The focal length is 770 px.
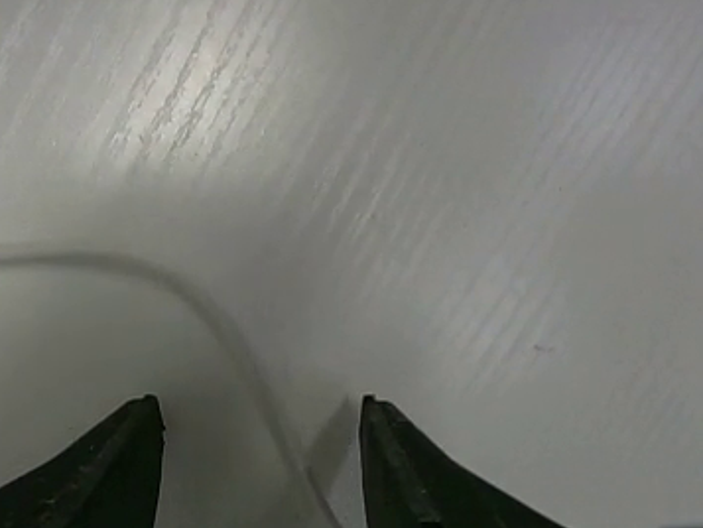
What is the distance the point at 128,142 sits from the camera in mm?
142

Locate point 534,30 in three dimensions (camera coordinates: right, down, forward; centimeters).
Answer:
(3.6, -4.6, 15.8)

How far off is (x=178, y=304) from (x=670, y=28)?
114mm

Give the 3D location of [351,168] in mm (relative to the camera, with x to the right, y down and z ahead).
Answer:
(0, -18, 152)

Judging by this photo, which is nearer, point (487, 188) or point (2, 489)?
point (2, 489)

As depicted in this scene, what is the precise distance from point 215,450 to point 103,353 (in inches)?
1.15

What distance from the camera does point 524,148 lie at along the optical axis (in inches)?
6.28

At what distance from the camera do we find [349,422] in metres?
0.155

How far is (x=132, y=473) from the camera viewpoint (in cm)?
12.2

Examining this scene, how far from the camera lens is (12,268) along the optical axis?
0.139 metres

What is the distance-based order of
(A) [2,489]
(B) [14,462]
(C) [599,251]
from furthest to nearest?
(C) [599,251]
(B) [14,462]
(A) [2,489]

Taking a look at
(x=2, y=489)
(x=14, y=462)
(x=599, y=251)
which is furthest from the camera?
(x=599, y=251)

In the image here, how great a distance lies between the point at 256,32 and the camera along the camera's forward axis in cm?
14.6

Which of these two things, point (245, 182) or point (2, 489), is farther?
point (245, 182)

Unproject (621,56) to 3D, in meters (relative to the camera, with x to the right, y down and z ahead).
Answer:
(0.054, -0.042, 0.163)

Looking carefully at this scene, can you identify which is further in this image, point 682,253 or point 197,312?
point 682,253

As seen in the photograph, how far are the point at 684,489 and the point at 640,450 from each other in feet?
0.049

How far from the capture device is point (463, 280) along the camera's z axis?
0.159 meters

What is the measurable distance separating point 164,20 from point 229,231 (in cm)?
4.0

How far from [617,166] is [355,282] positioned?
0.196 feet

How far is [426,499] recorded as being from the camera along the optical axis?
0.091 metres

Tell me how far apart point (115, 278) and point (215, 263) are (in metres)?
0.019

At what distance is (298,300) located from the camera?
0.496 feet
